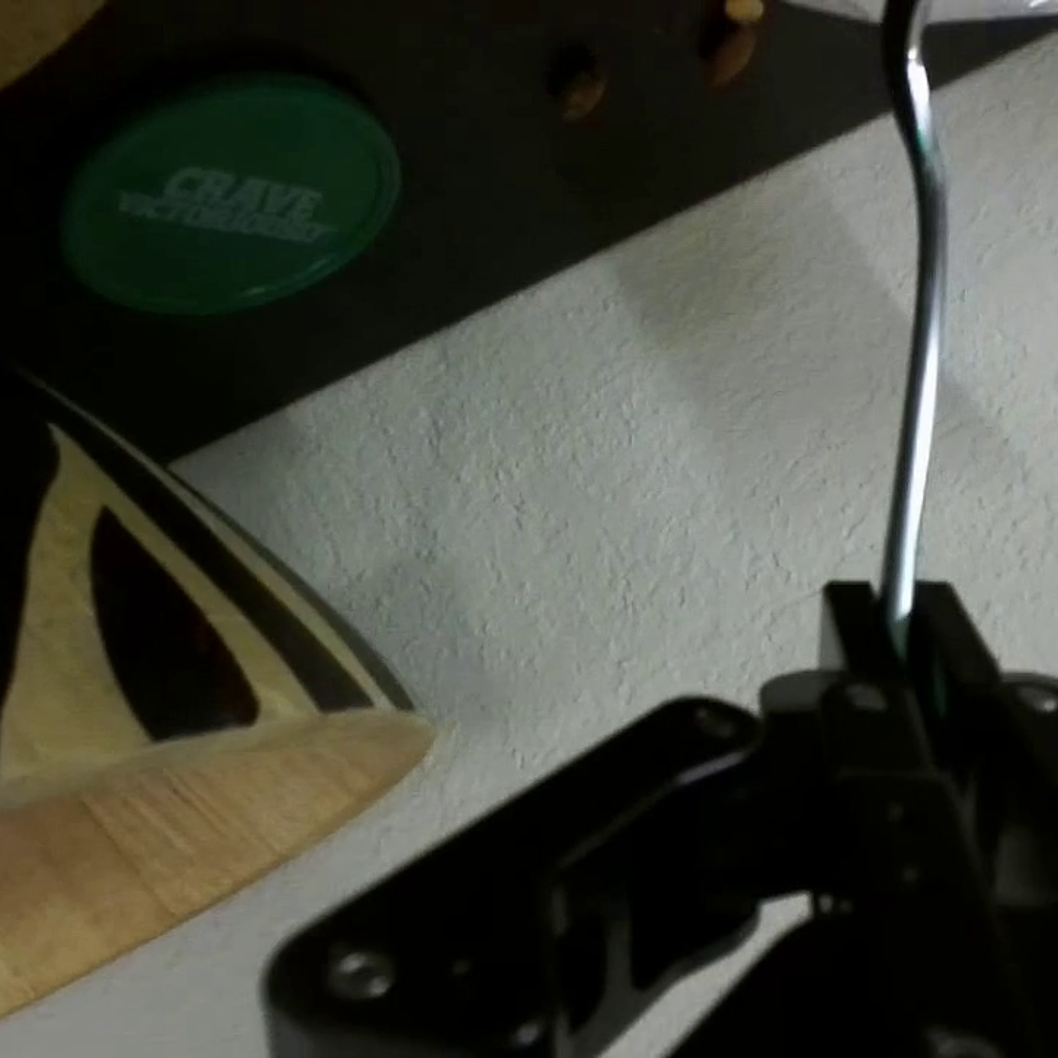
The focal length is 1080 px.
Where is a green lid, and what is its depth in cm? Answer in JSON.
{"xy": [231, 197], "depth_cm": 28.1}
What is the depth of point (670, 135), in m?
0.367
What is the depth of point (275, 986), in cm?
8.1
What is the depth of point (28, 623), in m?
0.153
